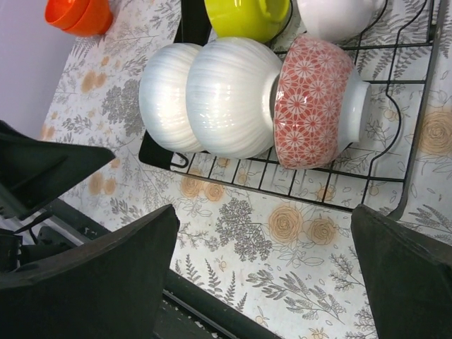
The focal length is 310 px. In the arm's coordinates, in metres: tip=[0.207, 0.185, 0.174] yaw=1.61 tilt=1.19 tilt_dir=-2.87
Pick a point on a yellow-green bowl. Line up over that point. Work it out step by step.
Yellow-green bowl: pixel (250, 19)
Spot straight below the gripper: (354, 229)
Offset right in the picture ≈ -0.067 m
Offset up in the picture ≈ 0.207 m
Picture right, in the arm's axes = (cos(yaw), sin(yaw)) = (cos(1.61), sin(1.61)) = (-0.039, 0.999)
Picture up, in the arm's axes = (-sin(yaw), cos(yaw)) = (-0.999, -0.039)
Move = offset right × picture right + offset up × picture up = -0.067 × (-0.039, 0.999) + 0.207 × (-0.999, -0.039) = (-0.204, -0.075) m
New position = tip + move = (0.207, 0.185) + (-0.204, -0.075) = (0.003, 0.110) m
Distance to move = √((-0.204)² + (-0.075)²) = 0.217 m
Lined up to begin with (within 0.02 m)? 0.217 ≥ 0.02, so no
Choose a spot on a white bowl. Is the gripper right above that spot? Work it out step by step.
White bowl: pixel (236, 66)
Spot straight below the gripper: (354, 229)
Offset right in the picture ≈ -0.055 m
Offset up in the picture ≈ 0.127 m
Picture right, in the arm's axes = (cos(yaw), sin(yaw)) = (cos(1.61), sin(1.61)) = (-0.039, 0.999)
Picture up, in the arm's axes = (-sin(yaw), cos(yaw)) = (-0.999, -0.039)
Move = offset right × picture right + offset up × picture up = -0.055 × (-0.039, 0.999) + 0.127 × (-0.999, -0.039) = (-0.125, -0.060) m
New position = tip + move = (0.207, 0.185) + (-0.125, -0.060) = (0.082, 0.125) m
Distance to move = √((-0.125)² + (-0.060)²) = 0.139 m
Lined up (within 0.02 m)? 0.139 ≥ 0.02, so no
